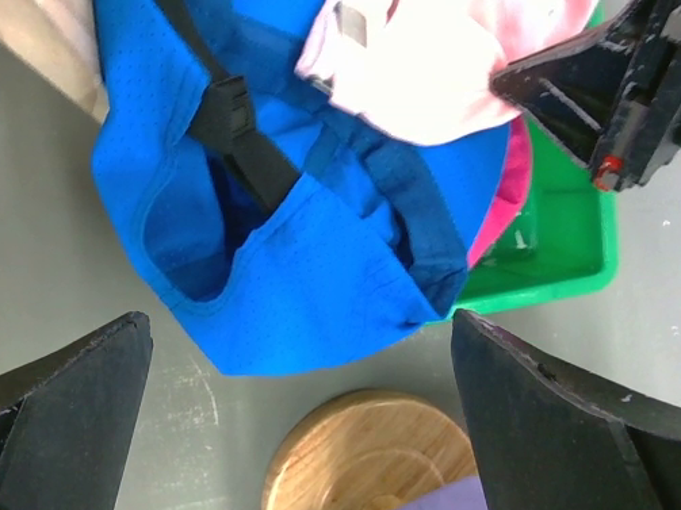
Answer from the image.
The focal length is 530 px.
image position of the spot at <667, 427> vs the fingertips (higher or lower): lower
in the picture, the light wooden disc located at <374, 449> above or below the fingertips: below
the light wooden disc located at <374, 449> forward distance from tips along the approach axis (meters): 0.044
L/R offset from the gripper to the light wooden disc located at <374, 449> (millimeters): right 50
